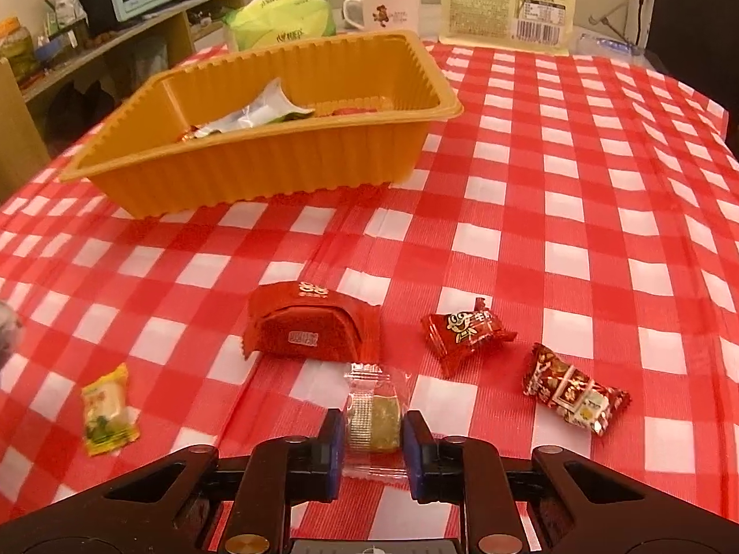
**Question:** After a quarter turn to the left, which edge would the orange plastic tray at (138, 161) be closer to, the top or bottom?
**Answer:** Bottom.

**Question:** Would the orange plastic tray at (138, 161) be on the right or left hand side of a person facing the camera head-on?
**Answer:** Right.

